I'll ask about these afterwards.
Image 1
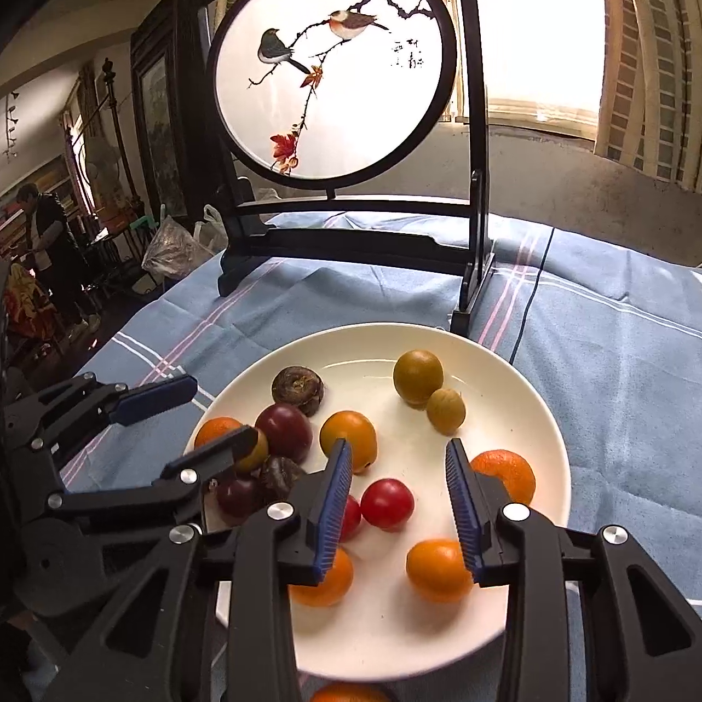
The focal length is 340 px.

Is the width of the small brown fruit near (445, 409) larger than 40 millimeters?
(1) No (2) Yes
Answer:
(1) No
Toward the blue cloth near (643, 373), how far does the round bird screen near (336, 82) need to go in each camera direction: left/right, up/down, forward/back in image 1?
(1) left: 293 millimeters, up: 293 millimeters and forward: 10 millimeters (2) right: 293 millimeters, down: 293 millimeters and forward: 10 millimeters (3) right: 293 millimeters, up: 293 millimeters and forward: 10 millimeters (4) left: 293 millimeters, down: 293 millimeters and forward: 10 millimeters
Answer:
(2) right: 293 millimeters, down: 293 millimeters and forward: 10 millimeters
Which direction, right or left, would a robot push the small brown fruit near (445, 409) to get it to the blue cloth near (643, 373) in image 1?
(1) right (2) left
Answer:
(1) right
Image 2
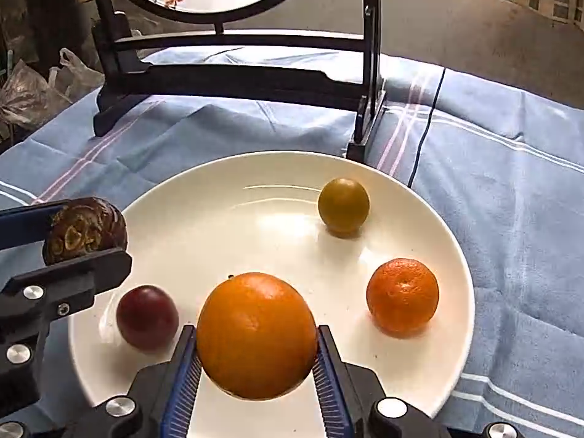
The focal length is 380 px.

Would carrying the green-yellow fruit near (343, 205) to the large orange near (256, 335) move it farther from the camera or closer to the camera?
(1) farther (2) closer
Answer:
(2) closer
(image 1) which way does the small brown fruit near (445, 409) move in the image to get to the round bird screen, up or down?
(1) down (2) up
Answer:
(2) up
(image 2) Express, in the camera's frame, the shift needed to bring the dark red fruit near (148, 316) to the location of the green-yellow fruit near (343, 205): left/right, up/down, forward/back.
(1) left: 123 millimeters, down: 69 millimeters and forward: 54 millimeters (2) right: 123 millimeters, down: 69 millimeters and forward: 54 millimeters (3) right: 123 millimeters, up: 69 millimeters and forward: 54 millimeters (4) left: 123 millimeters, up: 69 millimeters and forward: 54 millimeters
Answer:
(3) right: 123 millimeters, up: 69 millimeters and forward: 54 millimeters
